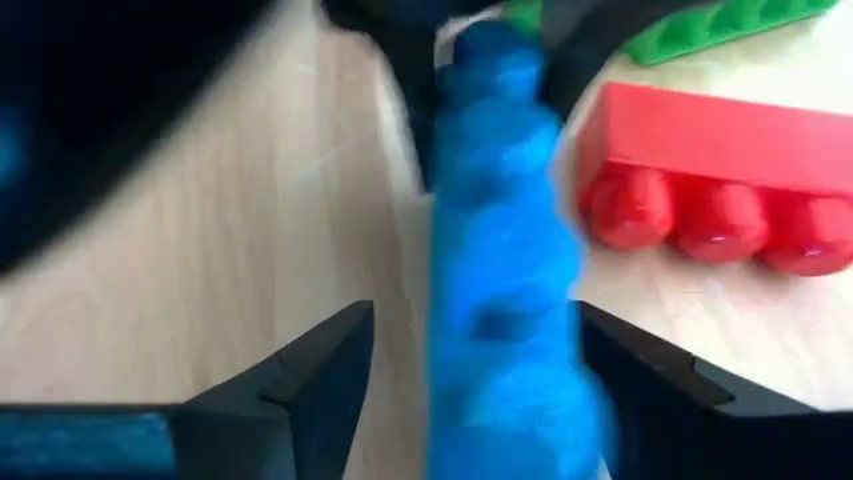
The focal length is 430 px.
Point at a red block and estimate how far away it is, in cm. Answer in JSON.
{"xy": [717, 174], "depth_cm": 14.7}
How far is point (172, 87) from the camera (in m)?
0.202
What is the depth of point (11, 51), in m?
0.209
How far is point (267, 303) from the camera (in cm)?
15.7
